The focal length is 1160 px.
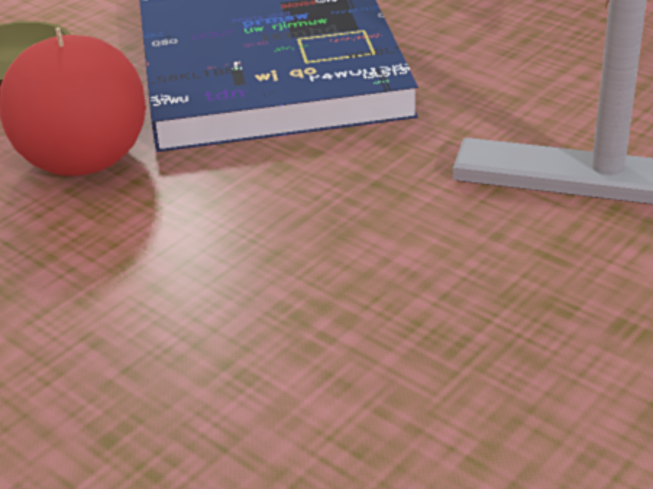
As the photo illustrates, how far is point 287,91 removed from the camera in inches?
26.91

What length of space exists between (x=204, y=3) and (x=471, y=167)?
25.4cm

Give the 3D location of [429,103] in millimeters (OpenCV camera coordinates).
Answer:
(62, -86, 707)

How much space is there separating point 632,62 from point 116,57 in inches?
10.73

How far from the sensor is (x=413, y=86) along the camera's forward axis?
0.682 m

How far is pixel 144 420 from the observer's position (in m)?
0.504

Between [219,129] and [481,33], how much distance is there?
0.206 metres

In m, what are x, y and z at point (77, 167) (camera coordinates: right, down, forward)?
(-0.137, -0.043, 0.633)

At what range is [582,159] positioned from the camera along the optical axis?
62.9 cm

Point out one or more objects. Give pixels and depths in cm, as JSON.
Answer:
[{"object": "book", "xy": [267, 47], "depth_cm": 73.0}]

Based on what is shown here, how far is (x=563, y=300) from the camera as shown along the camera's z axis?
0.556m

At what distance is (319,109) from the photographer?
68.1 cm

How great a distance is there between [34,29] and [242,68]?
17.2 cm

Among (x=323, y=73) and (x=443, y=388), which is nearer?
(x=443, y=388)

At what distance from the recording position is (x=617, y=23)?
1.853 feet

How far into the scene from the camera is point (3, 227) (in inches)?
24.52
